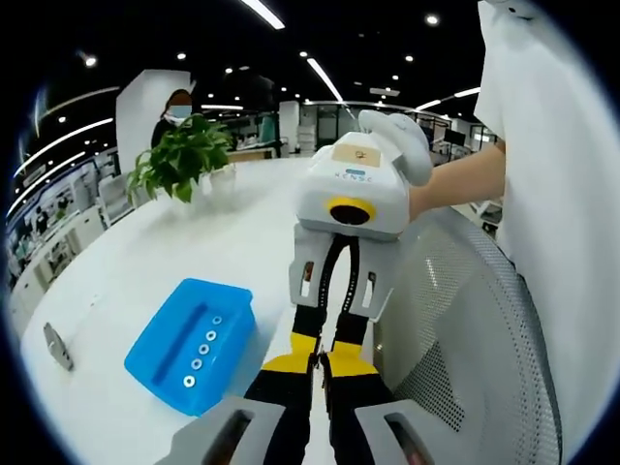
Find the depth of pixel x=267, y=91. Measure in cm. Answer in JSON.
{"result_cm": 139.2}
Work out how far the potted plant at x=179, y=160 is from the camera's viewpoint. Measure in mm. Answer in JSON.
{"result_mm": 423}
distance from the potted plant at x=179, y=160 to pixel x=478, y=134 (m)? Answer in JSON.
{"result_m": 6.031}
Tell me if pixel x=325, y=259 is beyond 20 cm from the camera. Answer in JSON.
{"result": false}
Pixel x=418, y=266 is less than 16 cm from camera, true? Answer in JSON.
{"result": false}
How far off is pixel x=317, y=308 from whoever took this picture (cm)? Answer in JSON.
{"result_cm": 14.4}
